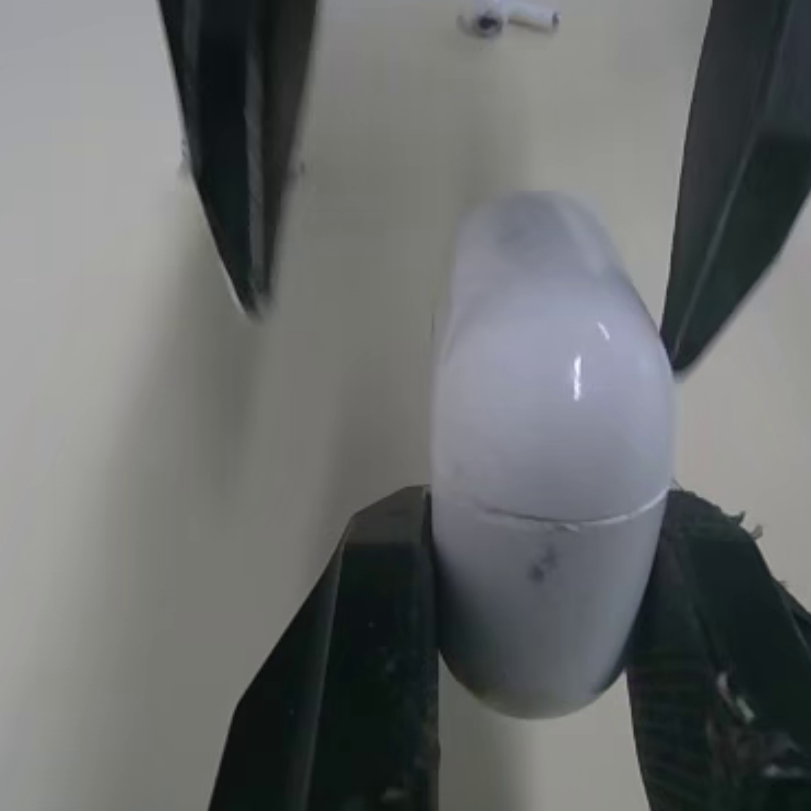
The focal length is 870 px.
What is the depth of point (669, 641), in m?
0.070
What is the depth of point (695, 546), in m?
0.073
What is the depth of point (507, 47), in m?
0.264
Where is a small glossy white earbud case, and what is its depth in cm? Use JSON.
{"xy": [549, 481], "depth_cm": 6.4}
